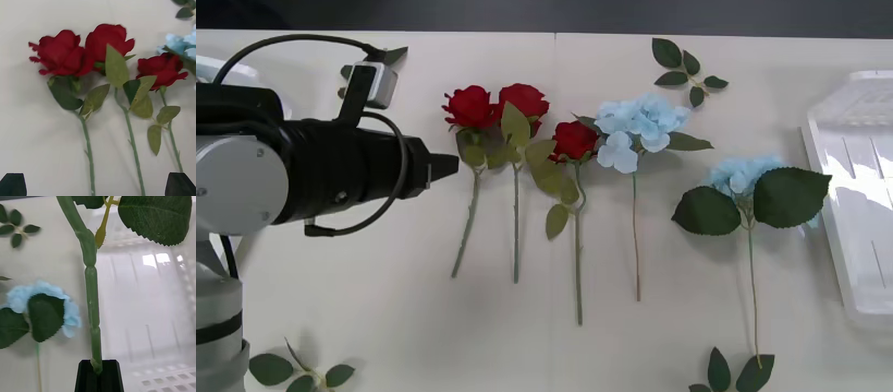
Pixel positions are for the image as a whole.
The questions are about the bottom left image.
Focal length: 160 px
| camera depth of point (60,302) | 11.0 inches |
| estimated depth of point (120,298) | 15.0 inches |
| point (182,331) distance to camera | 14.5 inches |
| point (60,304) range from camera | 11.0 inches |
